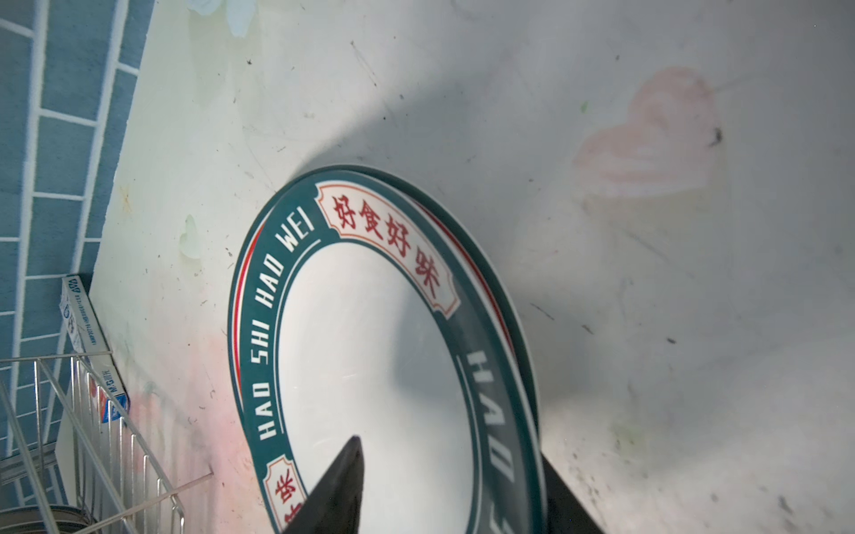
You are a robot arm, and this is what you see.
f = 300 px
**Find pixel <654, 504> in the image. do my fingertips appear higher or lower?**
higher

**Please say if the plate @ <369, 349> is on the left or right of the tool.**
left

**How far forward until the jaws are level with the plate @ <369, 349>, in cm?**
4.6

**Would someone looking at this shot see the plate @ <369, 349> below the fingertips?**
no

